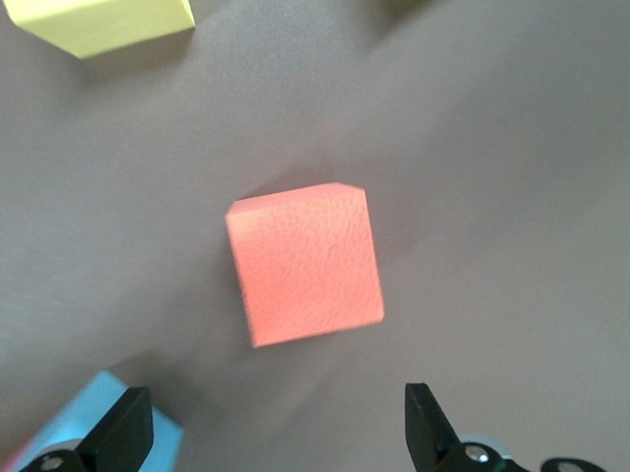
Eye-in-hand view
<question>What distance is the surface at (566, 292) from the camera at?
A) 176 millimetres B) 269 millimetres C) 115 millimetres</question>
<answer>B</answer>
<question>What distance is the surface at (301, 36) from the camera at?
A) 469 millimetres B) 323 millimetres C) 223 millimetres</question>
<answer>C</answer>
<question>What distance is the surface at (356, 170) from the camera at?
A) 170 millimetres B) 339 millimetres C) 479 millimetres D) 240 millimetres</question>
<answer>D</answer>
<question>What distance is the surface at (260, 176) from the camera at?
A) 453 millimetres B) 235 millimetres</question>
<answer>B</answer>
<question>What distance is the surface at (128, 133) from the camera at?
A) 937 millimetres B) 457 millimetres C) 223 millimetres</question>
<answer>C</answer>
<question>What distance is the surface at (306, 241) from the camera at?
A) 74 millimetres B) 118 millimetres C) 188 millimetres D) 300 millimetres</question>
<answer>C</answer>
